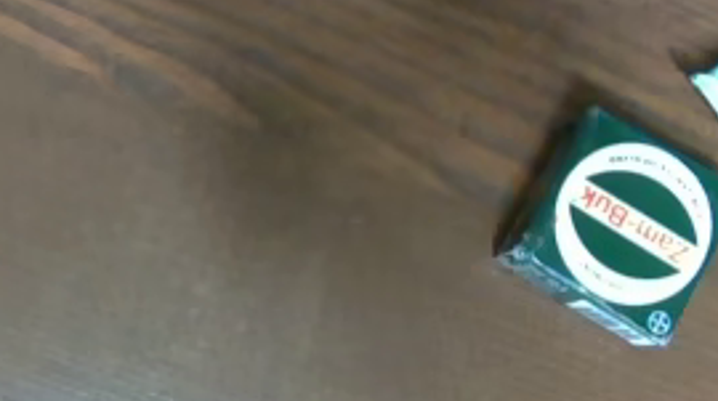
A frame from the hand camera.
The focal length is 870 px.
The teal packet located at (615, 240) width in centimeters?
6.4 cm.
